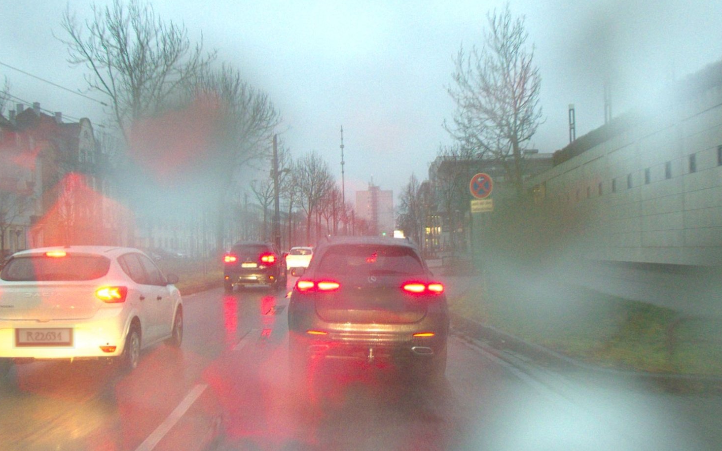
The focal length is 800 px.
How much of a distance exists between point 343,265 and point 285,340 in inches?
37.8

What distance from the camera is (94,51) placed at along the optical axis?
2350cm

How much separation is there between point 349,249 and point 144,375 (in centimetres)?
258

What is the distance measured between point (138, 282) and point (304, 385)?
7.08ft

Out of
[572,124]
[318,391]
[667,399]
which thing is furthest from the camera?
[572,124]

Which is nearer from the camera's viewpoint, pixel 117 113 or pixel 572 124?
pixel 572 124

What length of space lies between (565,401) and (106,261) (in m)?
5.21

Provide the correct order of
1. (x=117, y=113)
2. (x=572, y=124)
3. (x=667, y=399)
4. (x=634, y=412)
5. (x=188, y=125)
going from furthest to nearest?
(x=188, y=125), (x=117, y=113), (x=572, y=124), (x=667, y=399), (x=634, y=412)

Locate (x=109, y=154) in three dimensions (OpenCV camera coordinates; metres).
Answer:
(-15.93, -4.28, 50.53)

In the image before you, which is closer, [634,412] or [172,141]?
[634,412]

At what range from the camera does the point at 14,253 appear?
8911mm

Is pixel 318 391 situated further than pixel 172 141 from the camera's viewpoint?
No

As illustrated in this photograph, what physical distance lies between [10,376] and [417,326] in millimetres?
4313

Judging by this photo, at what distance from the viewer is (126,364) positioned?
8.65 metres

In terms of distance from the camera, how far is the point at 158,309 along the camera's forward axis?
1047 centimetres

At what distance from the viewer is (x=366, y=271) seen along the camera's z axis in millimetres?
8405

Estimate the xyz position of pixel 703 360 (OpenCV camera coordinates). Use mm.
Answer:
(3531, 1329, 8181)

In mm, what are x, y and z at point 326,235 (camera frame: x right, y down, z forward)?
(-370, 106, 8525)

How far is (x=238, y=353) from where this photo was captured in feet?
26.6

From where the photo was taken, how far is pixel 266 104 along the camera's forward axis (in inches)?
1434

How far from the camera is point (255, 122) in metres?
35.6

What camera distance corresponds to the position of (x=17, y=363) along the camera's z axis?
8.39m

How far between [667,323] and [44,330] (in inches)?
329
